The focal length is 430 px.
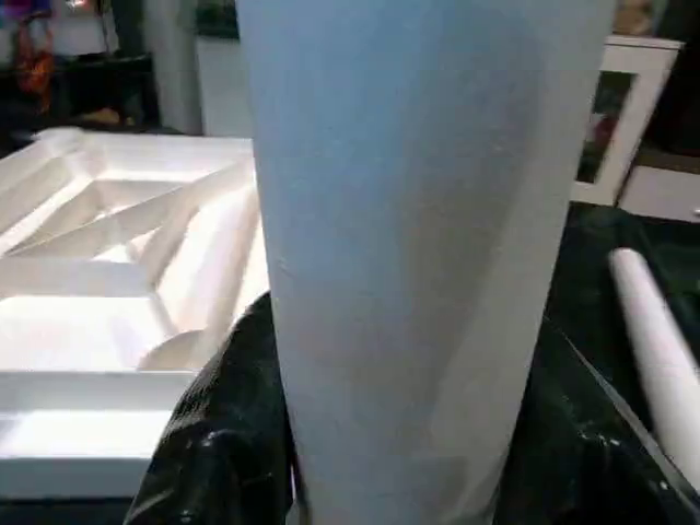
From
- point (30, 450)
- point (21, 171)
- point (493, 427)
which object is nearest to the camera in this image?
point (493, 427)

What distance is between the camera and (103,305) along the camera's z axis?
330 millimetres

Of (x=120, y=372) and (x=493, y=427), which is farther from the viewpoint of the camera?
(x=120, y=372)

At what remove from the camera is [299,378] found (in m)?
0.065

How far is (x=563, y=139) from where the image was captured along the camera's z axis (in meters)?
0.050

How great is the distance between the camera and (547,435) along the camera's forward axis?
0.216ft

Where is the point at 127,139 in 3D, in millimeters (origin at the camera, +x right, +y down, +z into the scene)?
(-305, -172, 595)

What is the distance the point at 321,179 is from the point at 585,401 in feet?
0.167

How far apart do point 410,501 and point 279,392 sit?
0.028 meters

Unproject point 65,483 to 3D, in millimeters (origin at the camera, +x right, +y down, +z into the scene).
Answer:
(-140, 109, 212)

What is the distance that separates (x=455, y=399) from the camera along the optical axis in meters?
0.062

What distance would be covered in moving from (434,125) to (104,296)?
36.0 centimetres

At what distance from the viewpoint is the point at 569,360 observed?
0.072m

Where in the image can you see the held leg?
[427, 252]

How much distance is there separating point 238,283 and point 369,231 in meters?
0.323

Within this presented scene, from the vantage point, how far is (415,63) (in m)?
0.042

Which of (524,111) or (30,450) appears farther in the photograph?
(30,450)

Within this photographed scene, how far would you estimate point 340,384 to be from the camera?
61mm
